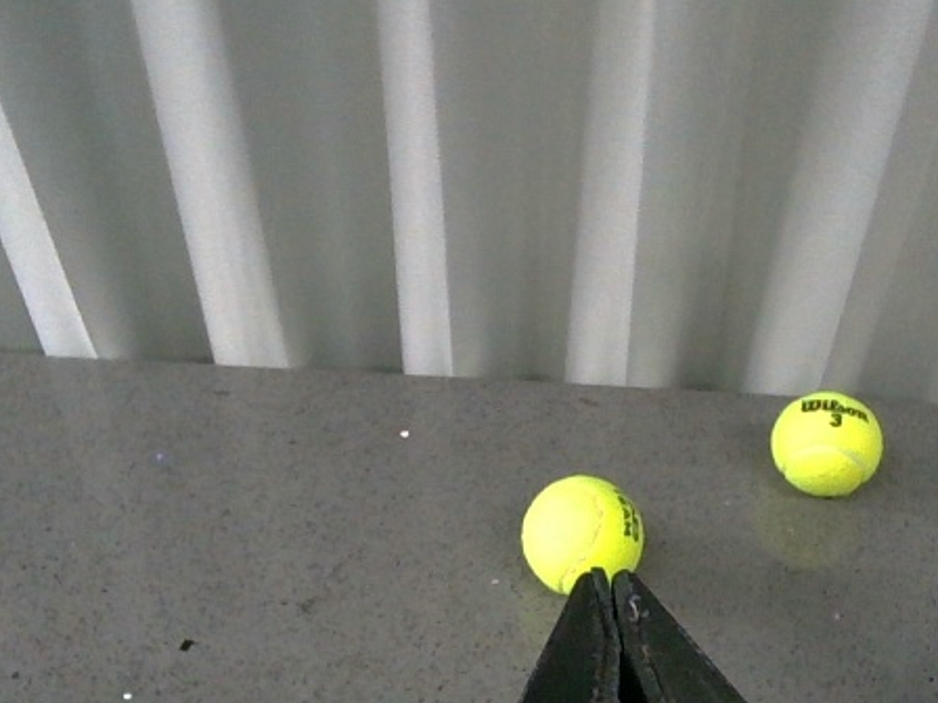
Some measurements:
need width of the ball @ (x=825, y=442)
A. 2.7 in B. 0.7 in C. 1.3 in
A. 2.7 in
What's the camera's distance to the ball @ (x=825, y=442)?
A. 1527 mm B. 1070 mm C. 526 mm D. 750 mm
C. 526 mm
